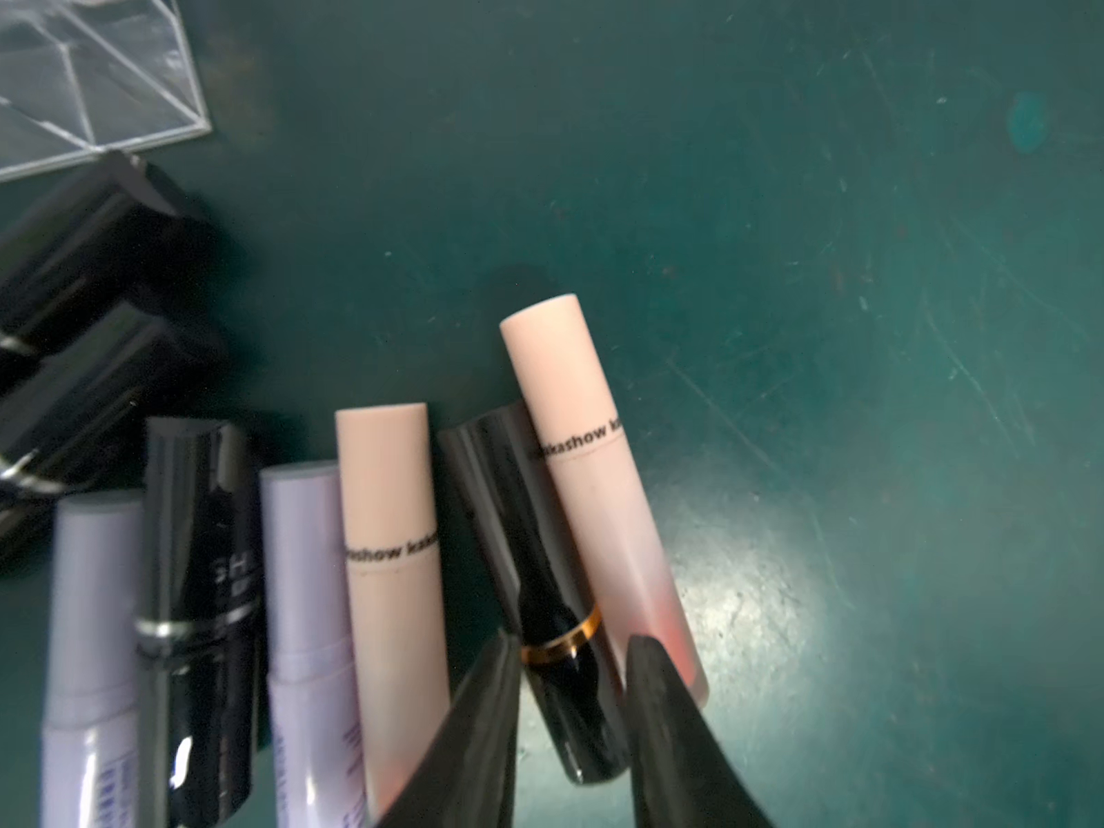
Looking at the picture, what's the actual width of the black lipstick at 493,446 in centimetres? Digits only. 1.8
Say the depth of the black lipstick at 493,446. I need it in centimetres. Digits only. 9.5
Now find how far the black lipstick at 493,446 is from the black tube at 110,231. I need it in centimetres. Digits only. 8.3
From the camera, how far is the pale pink tube at 548,337 in centimetres? Digits only. 9.4
Estimate the distance between the camera and the black tube at 110,231. I need it in centimetres. Digits only. 8.9
